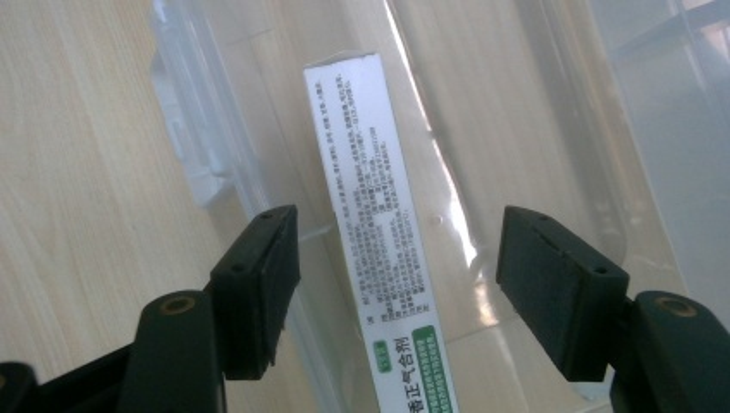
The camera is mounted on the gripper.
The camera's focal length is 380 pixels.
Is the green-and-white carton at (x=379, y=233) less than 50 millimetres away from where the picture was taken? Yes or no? No.
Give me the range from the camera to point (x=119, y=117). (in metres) Approx. 0.223 metres.
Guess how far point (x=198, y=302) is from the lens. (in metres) Approx. 0.067 metres.
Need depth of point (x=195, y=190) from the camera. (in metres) Approx. 0.171 metres.
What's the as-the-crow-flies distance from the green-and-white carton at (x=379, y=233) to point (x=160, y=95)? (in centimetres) Approx. 12.2 centimetres.
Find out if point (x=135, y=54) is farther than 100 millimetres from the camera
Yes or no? Yes.
